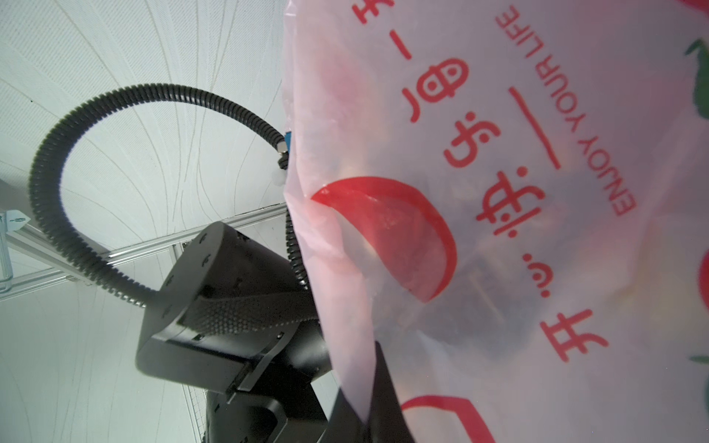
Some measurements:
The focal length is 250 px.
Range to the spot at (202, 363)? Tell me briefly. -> The spot at (202, 363) is at a depth of 121 mm.
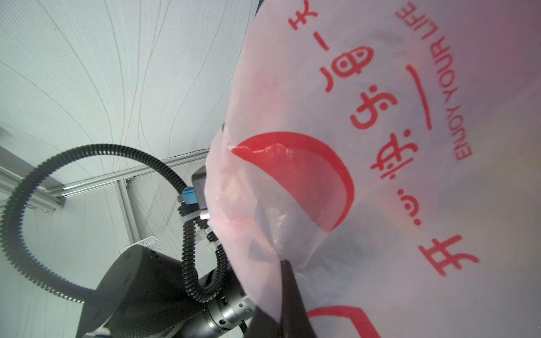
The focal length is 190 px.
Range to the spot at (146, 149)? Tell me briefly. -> The spot at (146, 149) is at a depth of 695 mm.
